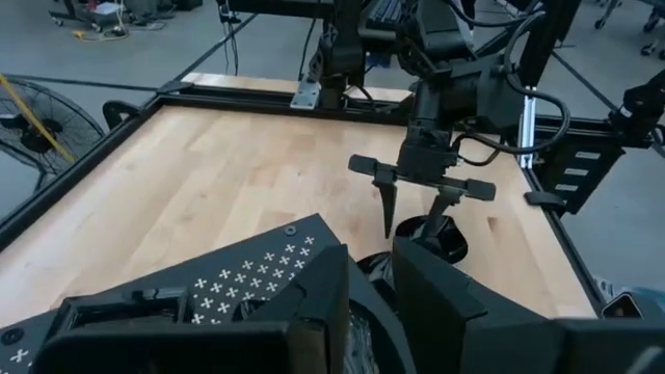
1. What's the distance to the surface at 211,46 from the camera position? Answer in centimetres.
352.8 centimeters
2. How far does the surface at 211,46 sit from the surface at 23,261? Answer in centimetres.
363.2 centimeters
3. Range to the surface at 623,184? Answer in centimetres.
200.4 centimeters
